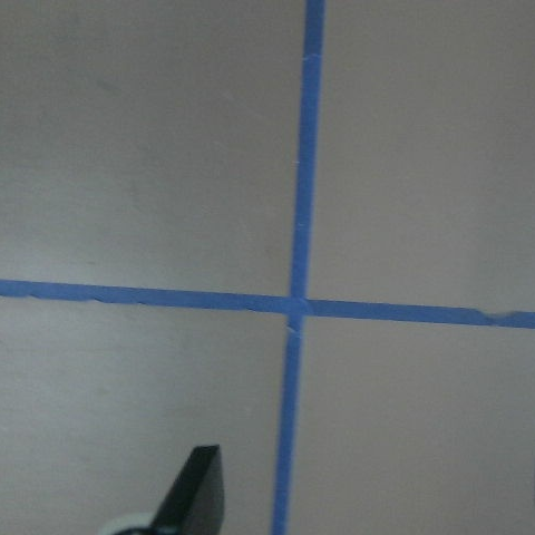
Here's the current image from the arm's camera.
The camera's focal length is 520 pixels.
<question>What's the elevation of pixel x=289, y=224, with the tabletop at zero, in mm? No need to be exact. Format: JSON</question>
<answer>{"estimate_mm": 0}</answer>
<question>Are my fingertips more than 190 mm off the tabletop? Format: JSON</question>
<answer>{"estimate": false}</answer>
